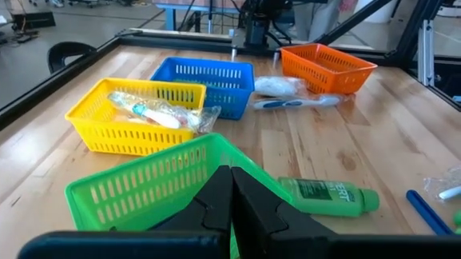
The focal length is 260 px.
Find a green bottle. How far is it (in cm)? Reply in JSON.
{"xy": [330, 198], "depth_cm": 25.3}
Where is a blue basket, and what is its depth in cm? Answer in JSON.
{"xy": [227, 76], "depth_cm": 46.1}
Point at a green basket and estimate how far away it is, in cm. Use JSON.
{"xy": [128, 197], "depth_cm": 24.0}
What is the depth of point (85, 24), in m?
3.758
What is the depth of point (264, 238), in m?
0.063
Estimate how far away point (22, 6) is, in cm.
350.2
